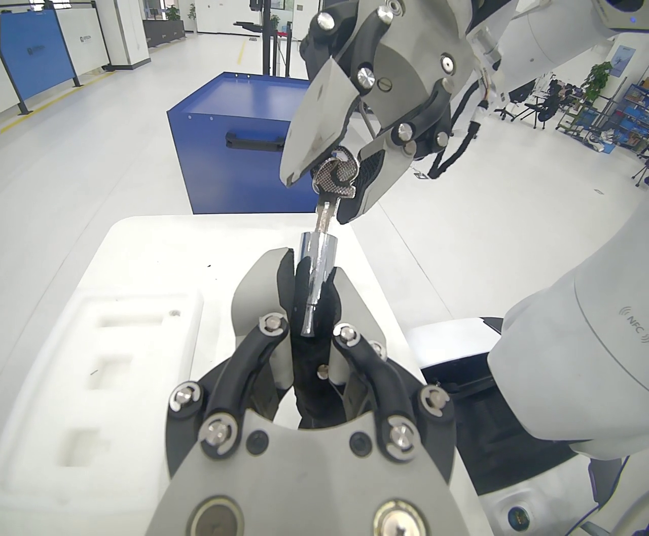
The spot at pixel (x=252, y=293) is 294 millimetres above the table.
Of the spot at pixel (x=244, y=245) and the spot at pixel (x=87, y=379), the spot at pixel (x=244, y=245) is lower.
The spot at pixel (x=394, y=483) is 311 millimetres above the table.
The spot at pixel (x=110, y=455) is 27 millimetres above the table.
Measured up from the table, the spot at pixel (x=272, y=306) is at 294 millimetres.
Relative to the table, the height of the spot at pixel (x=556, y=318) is 164 millimetres.
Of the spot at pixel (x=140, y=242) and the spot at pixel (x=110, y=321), the spot at pixel (x=140, y=242) is lower.
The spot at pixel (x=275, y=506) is 309 millimetres above the table.
